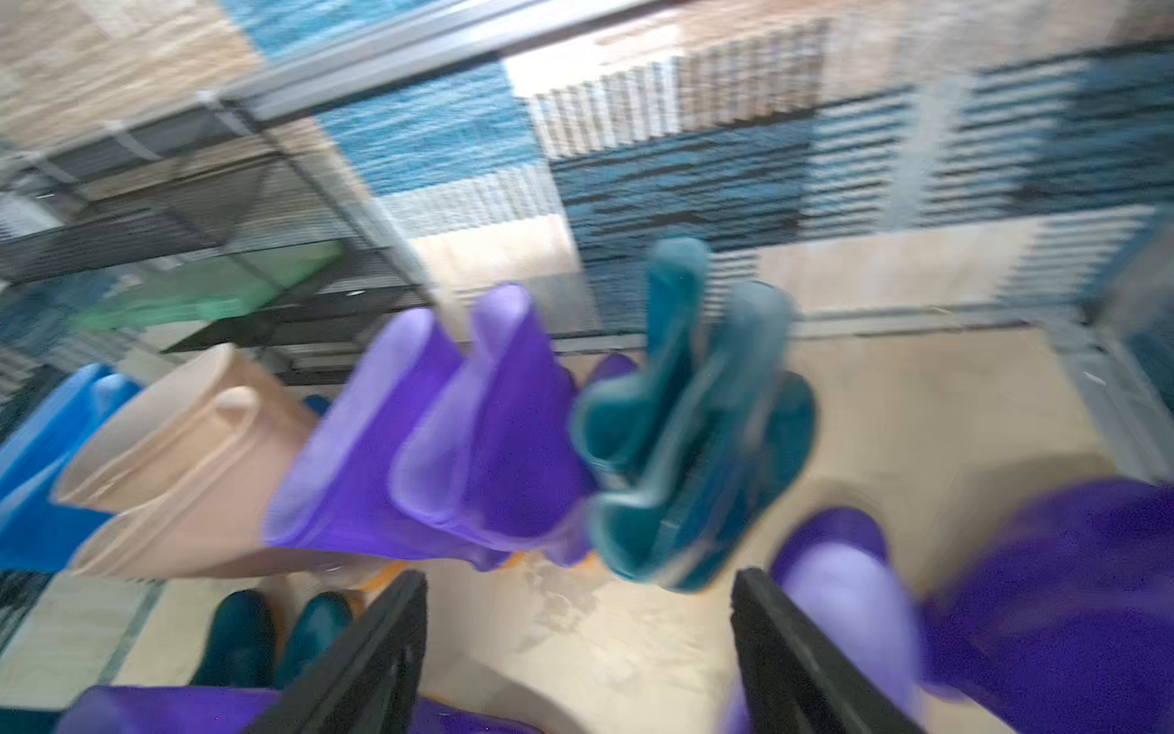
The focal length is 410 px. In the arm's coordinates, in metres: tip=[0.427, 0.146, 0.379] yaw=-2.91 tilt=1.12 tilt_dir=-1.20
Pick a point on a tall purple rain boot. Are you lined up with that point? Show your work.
Tall purple rain boot: pixel (332, 511)
Spot straight below the gripper: (692, 670)
Error right in the picture ~ -0.194 m
Error up in the picture ~ 0.068 m
Picture right, in the arm's axes = (cos(yaw), sin(yaw)) = (cos(-2.91), sin(-2.91)) = (-0.973, -0.230)
Picture up, in the arm's axes = (-sin(yaw), cos(yaw)) = (0.230, -0.973)
Move = error right * picture right + error up * picture up = -0.194 * (-0.973, -0.230) + 0.068 * (0.230, -0.973) = (0.204, -0.022) m
New position = tip + move = (0.427, 0.146) + (0.204, -0.022) = (0.631, 0.124) m
Length of the move = sqrt(0.204**2 + (-0.022)**2) = 0.205 m
Lined up (within 0.02 m)? 0.205 >= 0.02, so no
